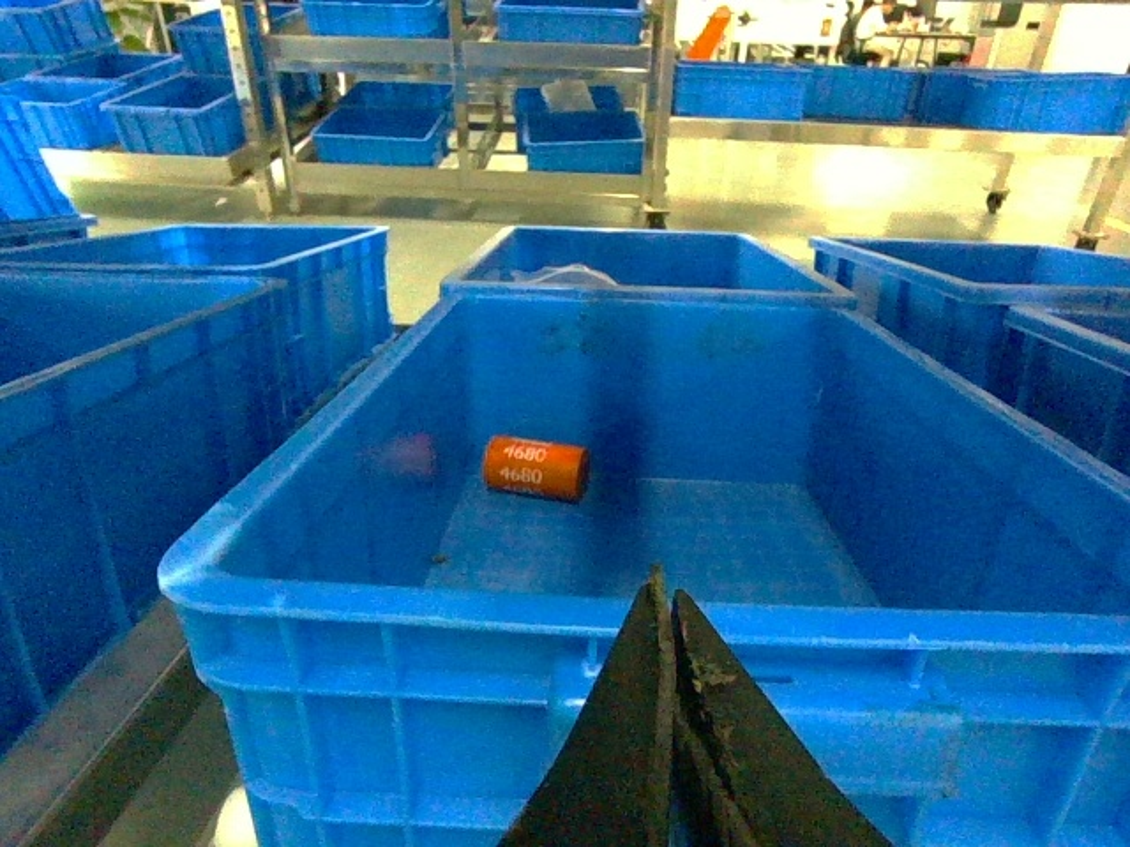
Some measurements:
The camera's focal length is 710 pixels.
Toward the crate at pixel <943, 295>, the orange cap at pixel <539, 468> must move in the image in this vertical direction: up.
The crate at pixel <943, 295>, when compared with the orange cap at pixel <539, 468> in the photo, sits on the right.
